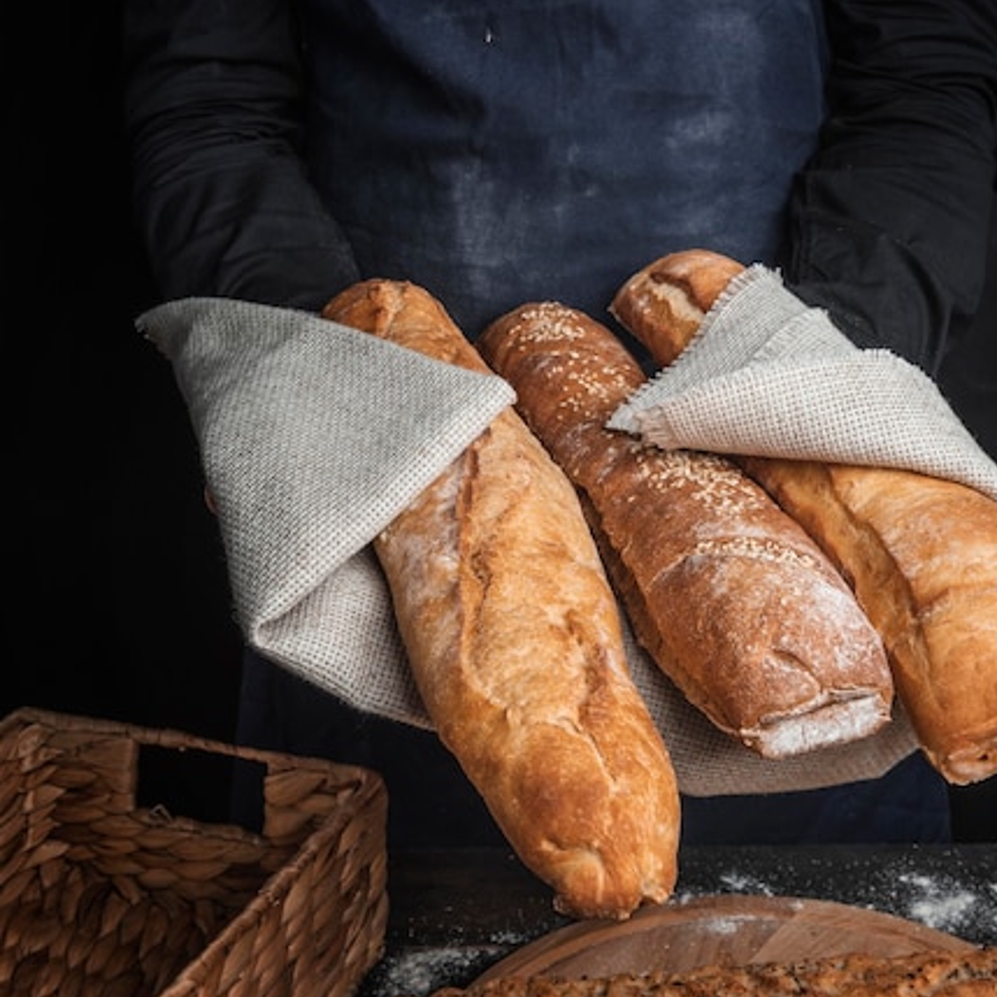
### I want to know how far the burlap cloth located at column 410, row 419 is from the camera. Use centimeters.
The camera is 134.0 centimeters from the burlap cloth located at column 410, row 419.

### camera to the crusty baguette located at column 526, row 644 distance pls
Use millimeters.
The camera is 1270 millimeters from the crusty baguette located at column 526, row 644.

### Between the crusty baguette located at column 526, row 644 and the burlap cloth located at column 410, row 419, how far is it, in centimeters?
I get 14.4 centimeters.

